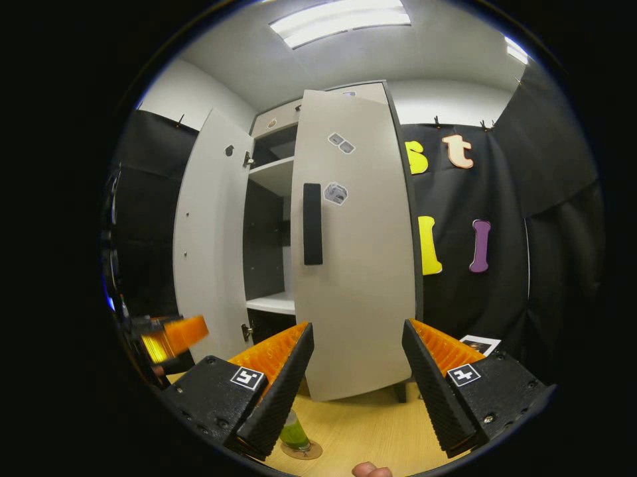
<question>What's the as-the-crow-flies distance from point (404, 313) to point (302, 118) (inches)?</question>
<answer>about 20 inches</answer>
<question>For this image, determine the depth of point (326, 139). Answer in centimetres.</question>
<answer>about 37 centimetres</answer>
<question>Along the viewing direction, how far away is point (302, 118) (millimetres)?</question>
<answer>about 366 millimetres</answer>
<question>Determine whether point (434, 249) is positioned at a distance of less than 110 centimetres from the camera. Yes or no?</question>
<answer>yes</answer>
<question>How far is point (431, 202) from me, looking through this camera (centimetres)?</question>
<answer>about 80 centimetres</answer>
